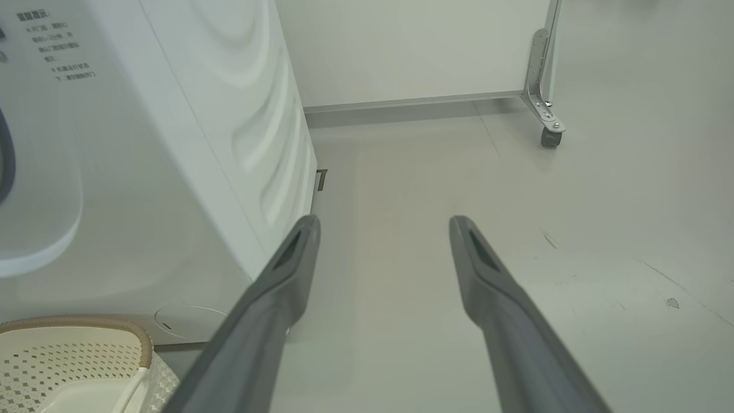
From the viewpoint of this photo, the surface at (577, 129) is 0.91 meters away.
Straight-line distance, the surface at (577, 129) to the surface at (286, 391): 0.95 meters.
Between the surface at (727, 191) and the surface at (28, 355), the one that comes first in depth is the surface at (28, 355).
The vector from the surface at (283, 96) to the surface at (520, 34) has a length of 0.62 meters.
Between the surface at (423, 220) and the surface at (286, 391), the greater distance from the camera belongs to the surface at (423, 220).
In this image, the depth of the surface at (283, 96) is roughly 0.63 meters.
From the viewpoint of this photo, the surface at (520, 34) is 0.84 meters away.
